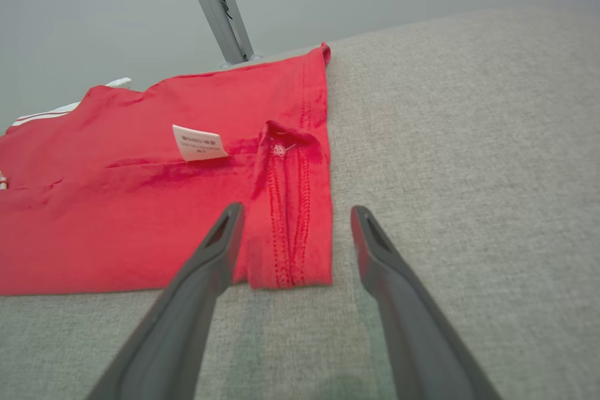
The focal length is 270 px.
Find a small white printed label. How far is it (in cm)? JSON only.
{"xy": [199, 143], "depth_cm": 16.6}
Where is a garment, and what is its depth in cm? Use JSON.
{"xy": [98, 221], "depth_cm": 17.1}
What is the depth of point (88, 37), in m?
0.529
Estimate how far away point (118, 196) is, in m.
0.180
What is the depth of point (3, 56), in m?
0.554
